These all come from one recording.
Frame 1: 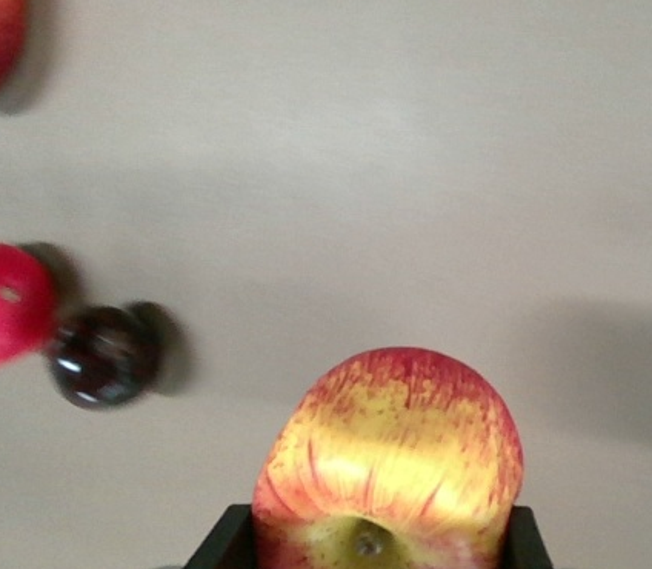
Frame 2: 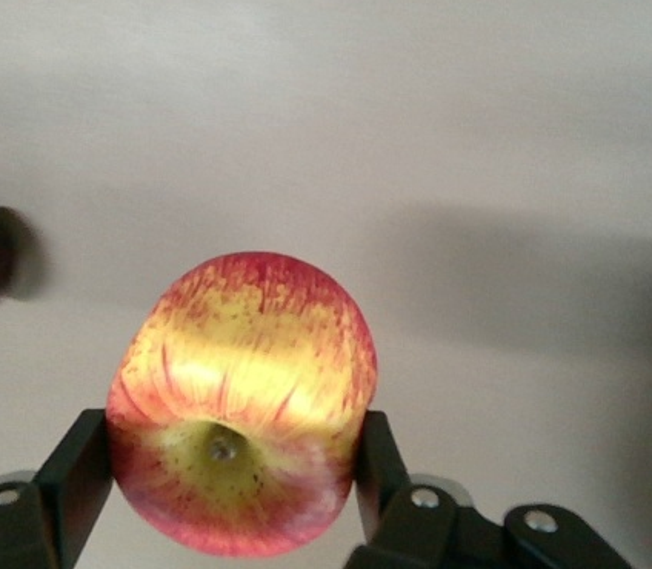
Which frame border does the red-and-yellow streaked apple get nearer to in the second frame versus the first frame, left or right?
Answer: left
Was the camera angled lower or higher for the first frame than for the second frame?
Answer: higher
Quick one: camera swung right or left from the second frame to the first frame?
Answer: left
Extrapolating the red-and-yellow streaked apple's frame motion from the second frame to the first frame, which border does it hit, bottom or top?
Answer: bottom
